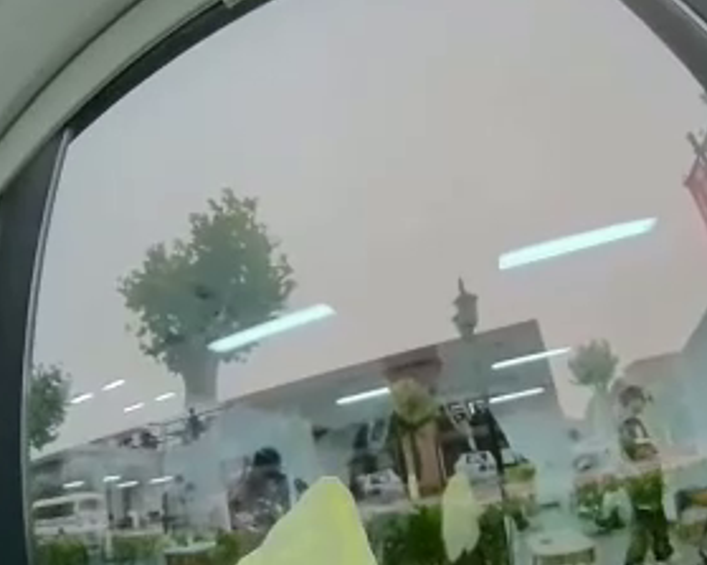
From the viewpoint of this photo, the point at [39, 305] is 90cm away.
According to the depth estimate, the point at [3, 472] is 60cm from the camera.
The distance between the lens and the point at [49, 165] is 112cm.
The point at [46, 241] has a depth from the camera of 101cm.
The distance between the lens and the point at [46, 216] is 104cm.
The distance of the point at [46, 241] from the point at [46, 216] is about 9cm.
